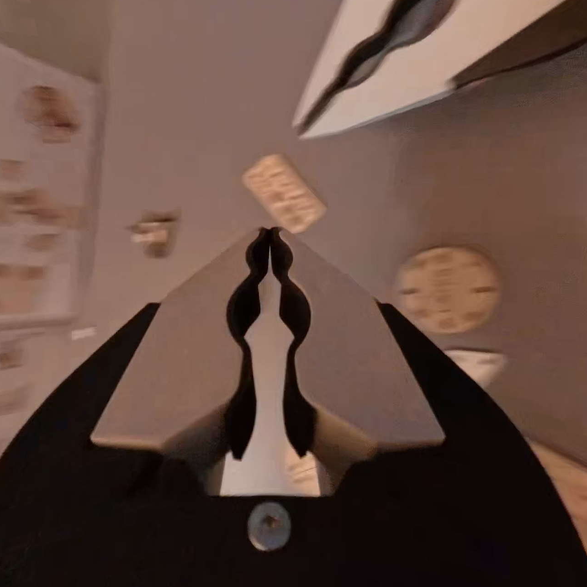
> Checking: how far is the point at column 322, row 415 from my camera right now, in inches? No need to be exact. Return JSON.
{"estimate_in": 3}
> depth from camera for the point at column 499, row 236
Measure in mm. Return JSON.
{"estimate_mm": 224}
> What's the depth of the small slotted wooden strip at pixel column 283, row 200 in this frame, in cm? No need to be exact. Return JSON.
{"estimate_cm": 24}
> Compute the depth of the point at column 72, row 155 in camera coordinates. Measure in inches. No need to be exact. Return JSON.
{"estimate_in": 10}
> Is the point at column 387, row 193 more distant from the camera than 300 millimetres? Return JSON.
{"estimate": false}
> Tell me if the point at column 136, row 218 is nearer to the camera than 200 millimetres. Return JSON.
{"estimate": false}
